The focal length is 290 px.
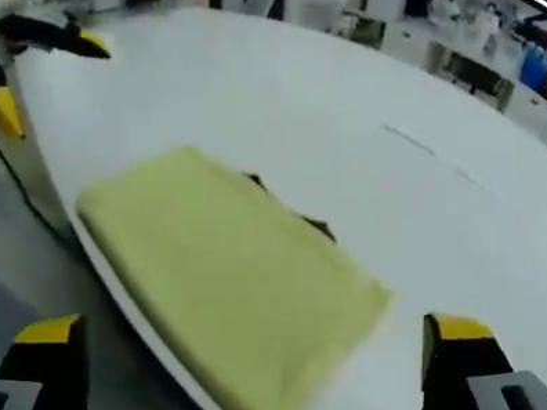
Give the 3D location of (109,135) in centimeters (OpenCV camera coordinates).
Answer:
(-29.6, -12.4, 46.2)

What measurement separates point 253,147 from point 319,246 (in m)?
0.21

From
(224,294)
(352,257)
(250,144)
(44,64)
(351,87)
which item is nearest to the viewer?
(224,294)

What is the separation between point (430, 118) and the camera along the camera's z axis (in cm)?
64.1

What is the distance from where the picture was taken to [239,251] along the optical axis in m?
0.32

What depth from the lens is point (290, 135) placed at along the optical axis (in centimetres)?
50.2

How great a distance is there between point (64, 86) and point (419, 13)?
14.228ft

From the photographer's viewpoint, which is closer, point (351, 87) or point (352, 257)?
point (352, 257)

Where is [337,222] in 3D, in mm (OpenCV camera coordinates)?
(82, 23, 369)

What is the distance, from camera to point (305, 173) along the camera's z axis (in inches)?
17.04

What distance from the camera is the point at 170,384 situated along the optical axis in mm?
215

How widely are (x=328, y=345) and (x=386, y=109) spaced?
56.0 cm

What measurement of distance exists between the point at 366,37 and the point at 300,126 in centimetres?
312.6

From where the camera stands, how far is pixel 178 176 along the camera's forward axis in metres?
0.40

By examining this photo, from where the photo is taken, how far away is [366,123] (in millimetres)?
568

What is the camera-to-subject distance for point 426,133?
0.58 meters

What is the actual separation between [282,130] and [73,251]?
0.39 m

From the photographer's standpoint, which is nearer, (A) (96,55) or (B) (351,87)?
(A) (96,55)

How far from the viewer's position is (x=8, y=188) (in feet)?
1.13

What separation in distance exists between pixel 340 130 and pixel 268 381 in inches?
17.64

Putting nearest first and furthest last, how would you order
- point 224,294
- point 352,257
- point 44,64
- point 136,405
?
1. point 136,405
2. point 224,294
3. point 352,257
4. point 44,64

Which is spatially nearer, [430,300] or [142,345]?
[142,345]

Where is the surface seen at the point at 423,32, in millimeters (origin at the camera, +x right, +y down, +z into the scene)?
(1231, -1356, 1827)
